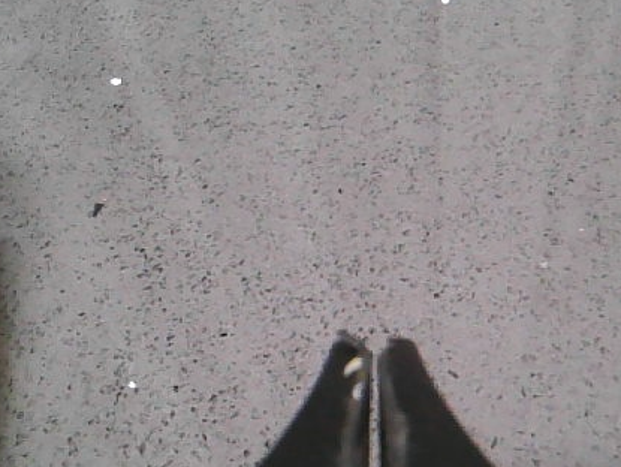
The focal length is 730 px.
Q: By what amount is pixel (83, 26) deeper than pixel (614, 439)? (in centimetres)
A: From the camera, pixel (83, 26) is more distant than pixel (614, 439) by 20.5cm.
Q: How far apart, point to point, are pixel (280, 322) and pixel (614, 439)? (in centimetres)
A: distance from pixel (280, 322) to pixel (614, 439) is roughly 12.7cm
Q: Range to pixel (280, 322)? (in centimetres)
A: From the viewpoint of this photo, pixel (280, 322) is 29.0cm away.
Q: Please report the distance between the lens and pixel (612, 289). (in centimetres)
A: Seen from the camera, pixel (612, 289) lies at a depth of 28.1cm.
Q: depth from camera for pixel (413, 297)
(in centimetres)
A: The distance from the camera to pixel (413, 297) comes out to 29.0cm.
Q: Check the photo: how much farther is pixel (472, 41) than pixel (475, 165)? (in centimetres)
A: The extra depth of pixel (472, 41) over pixel (475, 165) is 6.5cm.
Q: How far do you reckon pixel (83, 26) is from pixel (413, 297)? (in centimetres)
A: The straight-line distance between pixel (83, 26) and pixel (413, 297) is 28.0cm.
Q: Measure the straight-line distance from pixel (612, 289) to pixel (472, 41). (in centimetres)
A: The real-world distance between pixel (612, 289) and pixel (472, 41) is approximately 17.7cm.
